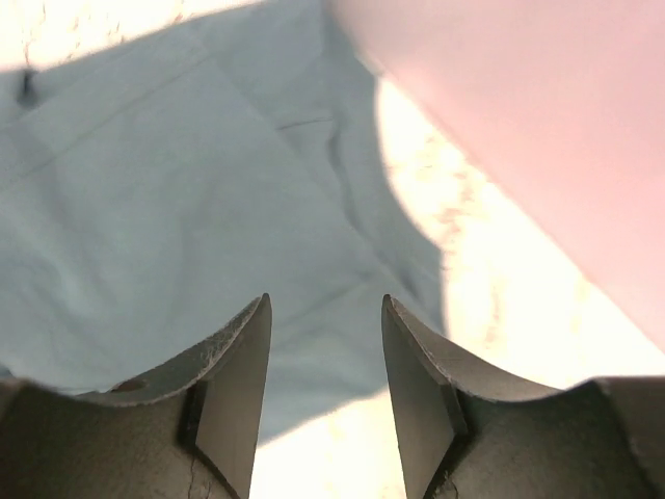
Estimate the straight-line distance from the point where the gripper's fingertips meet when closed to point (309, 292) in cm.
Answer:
13.9

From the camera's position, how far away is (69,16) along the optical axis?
0.790 ft

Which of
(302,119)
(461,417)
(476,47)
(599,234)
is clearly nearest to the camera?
(461,417)

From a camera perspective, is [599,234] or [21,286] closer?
[21,286]

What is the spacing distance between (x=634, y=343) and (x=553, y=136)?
0.871 ft

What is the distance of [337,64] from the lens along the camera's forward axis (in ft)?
0.993

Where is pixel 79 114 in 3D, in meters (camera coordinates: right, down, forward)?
(-0.150, -0.081, 0.240)

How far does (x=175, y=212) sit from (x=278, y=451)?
0.569 feet

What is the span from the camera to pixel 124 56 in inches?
9.85

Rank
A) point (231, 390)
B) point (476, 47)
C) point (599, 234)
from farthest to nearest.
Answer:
1. point (599, 234)
2. point (476, 47)
3. point (231, 390)

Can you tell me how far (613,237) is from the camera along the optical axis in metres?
0.326

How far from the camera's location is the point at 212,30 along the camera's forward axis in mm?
271

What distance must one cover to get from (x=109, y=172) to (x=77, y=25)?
0.090 metres

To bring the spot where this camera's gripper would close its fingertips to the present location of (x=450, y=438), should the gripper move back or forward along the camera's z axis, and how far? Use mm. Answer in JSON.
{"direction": "back", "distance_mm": 84}

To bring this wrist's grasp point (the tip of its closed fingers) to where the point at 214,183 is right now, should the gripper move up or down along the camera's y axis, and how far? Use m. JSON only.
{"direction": "up", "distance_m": 0.065}

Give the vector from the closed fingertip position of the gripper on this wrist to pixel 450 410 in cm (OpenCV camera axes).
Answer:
(2.1, 0.5, -8.4)

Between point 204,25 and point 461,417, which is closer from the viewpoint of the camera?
point 461,417

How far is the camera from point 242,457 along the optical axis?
3.94 inches

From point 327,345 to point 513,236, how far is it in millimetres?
194

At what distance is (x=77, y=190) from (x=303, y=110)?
0.155 m

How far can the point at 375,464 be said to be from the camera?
0.981ft

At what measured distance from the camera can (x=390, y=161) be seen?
1.034 ft

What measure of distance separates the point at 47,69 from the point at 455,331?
0.331 m

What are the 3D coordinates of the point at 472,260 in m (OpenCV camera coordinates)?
(0.118, 0.008, 0.339)

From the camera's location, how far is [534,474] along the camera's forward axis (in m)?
0.045

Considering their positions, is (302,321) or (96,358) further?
(302,321)

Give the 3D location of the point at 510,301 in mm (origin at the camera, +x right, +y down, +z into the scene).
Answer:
(156, 45, 352)
